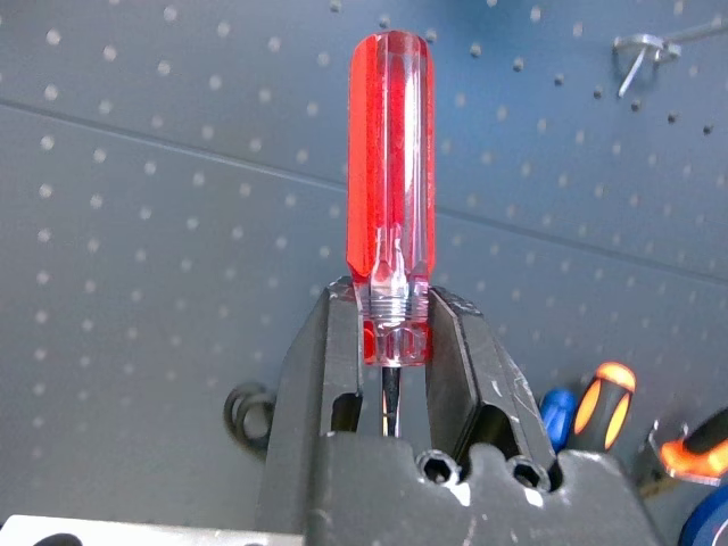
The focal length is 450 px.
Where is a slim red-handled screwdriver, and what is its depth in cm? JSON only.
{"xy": [389, 171], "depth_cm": 11.3}
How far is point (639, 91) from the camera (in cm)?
23.4
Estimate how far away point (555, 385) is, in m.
0.288
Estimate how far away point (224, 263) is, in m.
0.243
